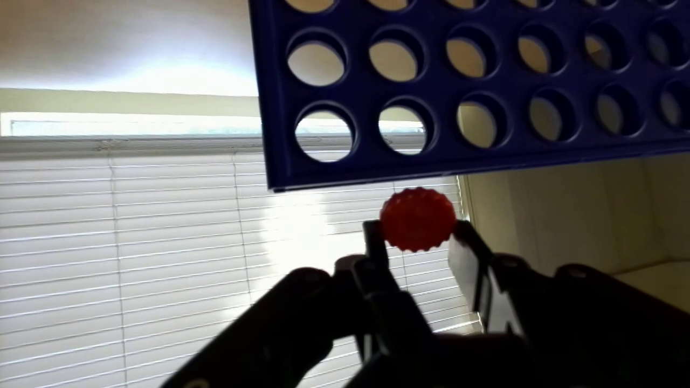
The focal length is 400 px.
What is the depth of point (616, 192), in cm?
103.1
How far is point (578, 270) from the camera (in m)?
0.12
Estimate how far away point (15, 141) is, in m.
0.60
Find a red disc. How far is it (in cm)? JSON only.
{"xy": [418, 216], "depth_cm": 15.7}
